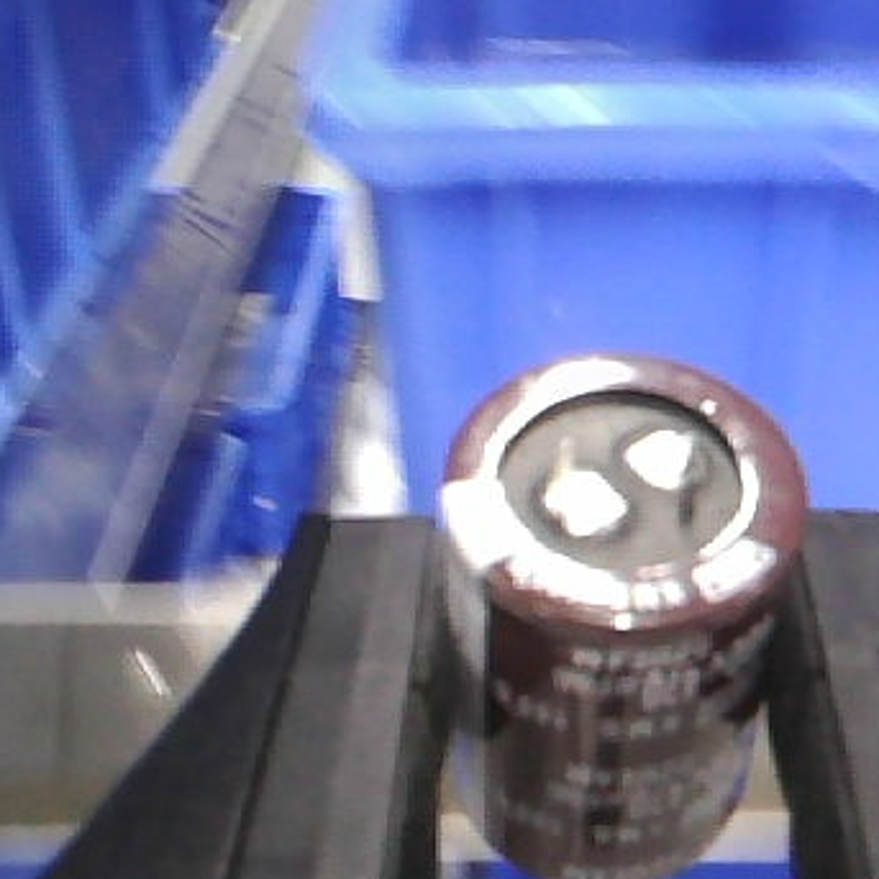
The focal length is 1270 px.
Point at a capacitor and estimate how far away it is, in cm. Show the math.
Location: (624, 501)
Edges: (450, 584), (762, 658)
Size in the image = sqrt((762 - 450)^2 + (658 - 584)^2) = 321 px
True size ≈ 2.4 cm
Distance = focal length * true size / size in the image = 1270 * 2.4 / 321 = 9.5 cm
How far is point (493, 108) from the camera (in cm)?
27.2
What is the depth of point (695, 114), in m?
0.28
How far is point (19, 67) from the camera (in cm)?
42.9
